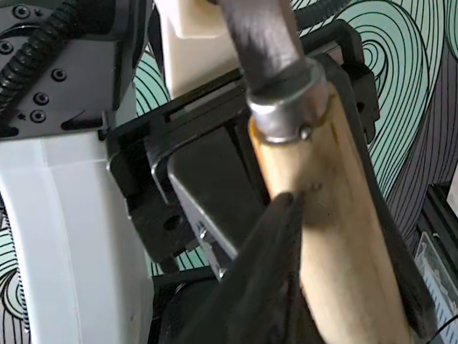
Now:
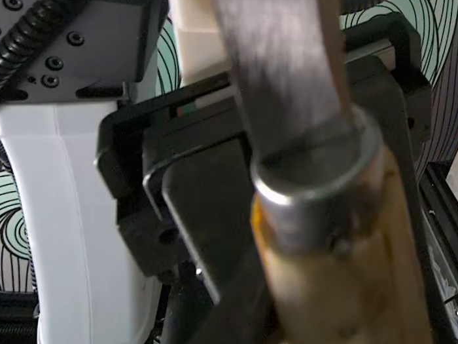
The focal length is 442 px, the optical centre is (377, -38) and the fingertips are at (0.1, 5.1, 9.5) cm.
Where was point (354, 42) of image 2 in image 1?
[312, 44]
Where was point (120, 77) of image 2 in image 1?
[100, 108]
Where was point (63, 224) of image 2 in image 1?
[52, 260]
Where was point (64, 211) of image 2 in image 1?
[52, 245]
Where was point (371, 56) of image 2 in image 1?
[324, 53]
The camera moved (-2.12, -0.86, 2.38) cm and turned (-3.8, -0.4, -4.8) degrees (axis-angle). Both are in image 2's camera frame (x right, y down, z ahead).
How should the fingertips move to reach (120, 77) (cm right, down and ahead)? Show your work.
Same point in image 1: (100, 108)
Lens distortion: small, but non-square pixels can throw off triangulation
Depth: about 18.4 cm
Right of the camera: about -10.8 cm
Down from the camera: about 4.5 cm
Offset = (right, down, depth) - fingertips = (-10.8, 4.5, 18.4) - (0.1, 5.1, 9.5) = (-10.9, -0.6, 8.9) cm
Between the fingers? no
